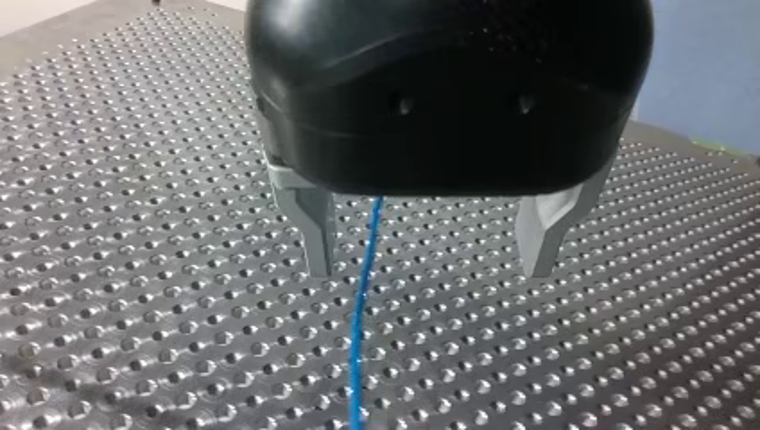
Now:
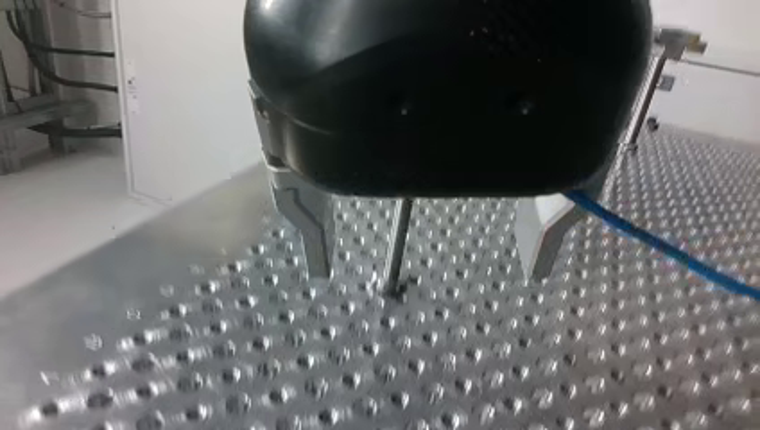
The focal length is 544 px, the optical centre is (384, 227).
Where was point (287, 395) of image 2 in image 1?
out of view
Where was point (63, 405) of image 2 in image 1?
out of view
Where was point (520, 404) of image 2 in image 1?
out of view
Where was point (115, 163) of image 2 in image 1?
out of view
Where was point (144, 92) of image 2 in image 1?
out of view
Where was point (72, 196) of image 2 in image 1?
out of view
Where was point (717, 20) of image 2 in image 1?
out of view
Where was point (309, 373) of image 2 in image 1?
out of view
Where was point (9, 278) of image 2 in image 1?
out of view
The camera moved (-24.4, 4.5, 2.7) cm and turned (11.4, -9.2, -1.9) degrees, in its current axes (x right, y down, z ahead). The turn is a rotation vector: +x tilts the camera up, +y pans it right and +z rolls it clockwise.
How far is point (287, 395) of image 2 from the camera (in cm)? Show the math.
Same point in image 1: out of view, so can't triangulate
Depth ≈ 19.9 cm
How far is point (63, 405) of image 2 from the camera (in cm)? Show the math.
Same point in image 1: out of view, so can't triangulate
Depth ≈ 18.0 cm
